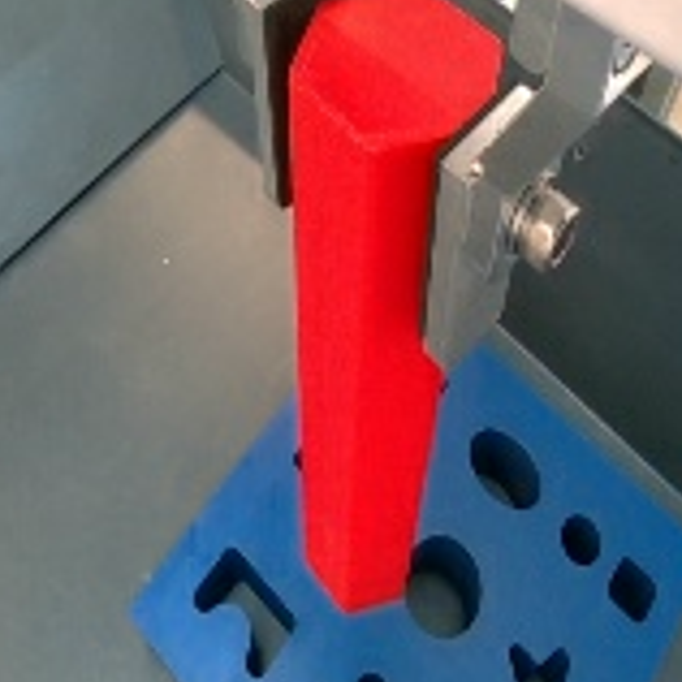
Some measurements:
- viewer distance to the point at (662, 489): 0.443 m
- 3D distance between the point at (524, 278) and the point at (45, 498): 0.337 m
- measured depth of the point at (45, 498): 0.431 m
